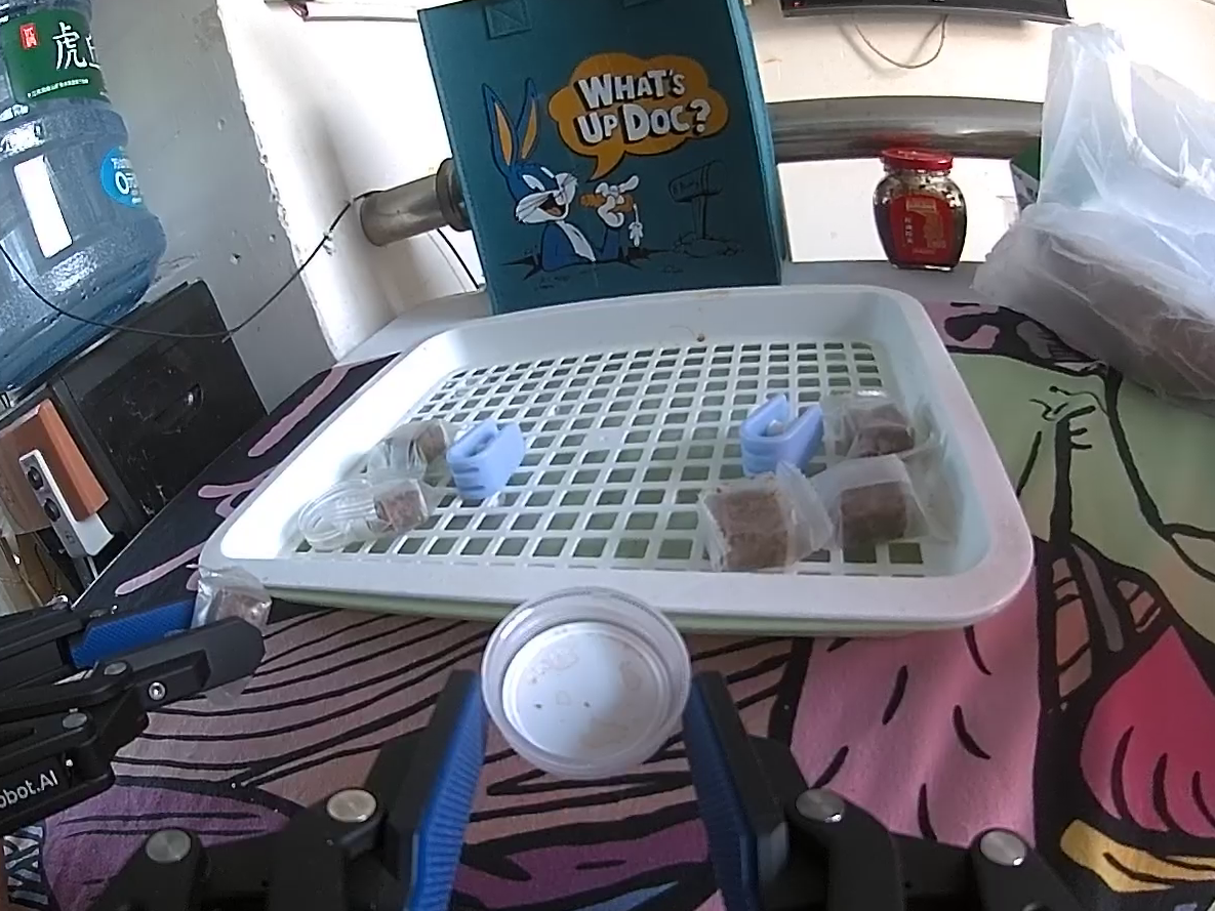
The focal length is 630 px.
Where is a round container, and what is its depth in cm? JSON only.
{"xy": [584, 674], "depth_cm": 12.7}
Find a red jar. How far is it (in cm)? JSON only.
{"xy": [921, 212], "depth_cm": 40.9}
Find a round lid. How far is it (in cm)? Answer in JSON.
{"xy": [903, 157], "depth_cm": 39.5}
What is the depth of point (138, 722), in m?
0.13
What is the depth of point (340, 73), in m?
0.52
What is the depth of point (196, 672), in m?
0.15
